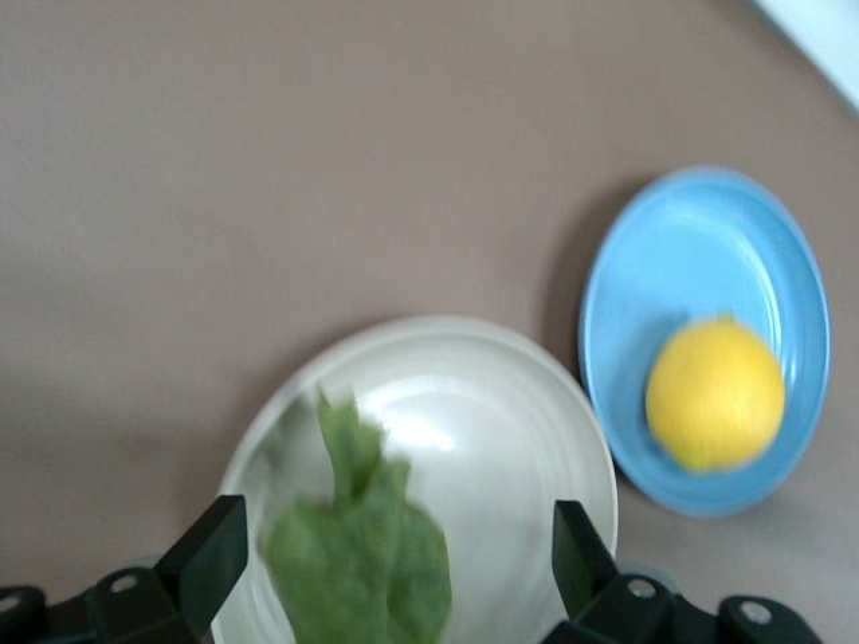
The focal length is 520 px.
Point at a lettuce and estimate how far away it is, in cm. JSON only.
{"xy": [361, 564], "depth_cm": 16.9}
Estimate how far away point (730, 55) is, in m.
0.34
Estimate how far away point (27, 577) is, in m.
0.19
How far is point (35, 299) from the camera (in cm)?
19.6
